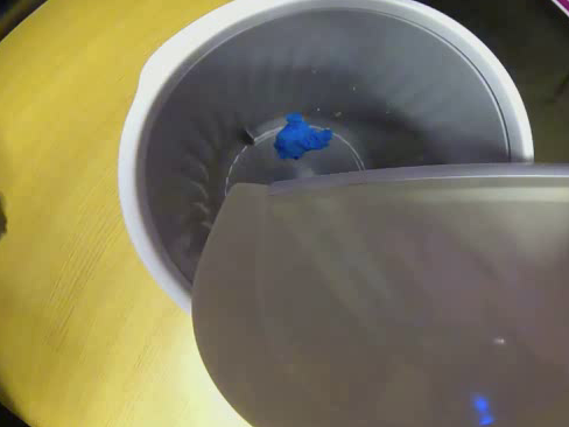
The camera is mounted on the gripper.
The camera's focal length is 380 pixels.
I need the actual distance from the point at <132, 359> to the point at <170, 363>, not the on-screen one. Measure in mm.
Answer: About 54 mm apart.
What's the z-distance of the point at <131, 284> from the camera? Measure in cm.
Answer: Approximately 41.7 cm.
